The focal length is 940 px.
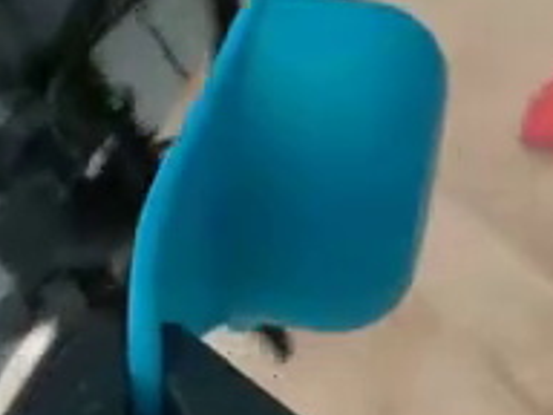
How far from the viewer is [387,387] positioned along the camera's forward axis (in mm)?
500

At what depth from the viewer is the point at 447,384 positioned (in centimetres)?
46.9

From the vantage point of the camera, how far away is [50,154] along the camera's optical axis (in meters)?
0.402

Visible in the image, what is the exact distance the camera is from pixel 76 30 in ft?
1.320

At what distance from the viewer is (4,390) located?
886 mm

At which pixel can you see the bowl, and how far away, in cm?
[303,162], 12.6 cm

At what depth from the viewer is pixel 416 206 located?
131mm

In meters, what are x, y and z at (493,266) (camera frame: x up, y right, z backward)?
(-0.028, 0.099, -0.482)

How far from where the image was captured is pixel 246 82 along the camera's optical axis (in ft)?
0.410

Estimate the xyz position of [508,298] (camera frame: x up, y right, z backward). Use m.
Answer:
(-0.042, 0.102, -0.464)

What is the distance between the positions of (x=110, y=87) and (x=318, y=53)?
12.30 inches

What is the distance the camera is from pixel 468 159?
0.533 m
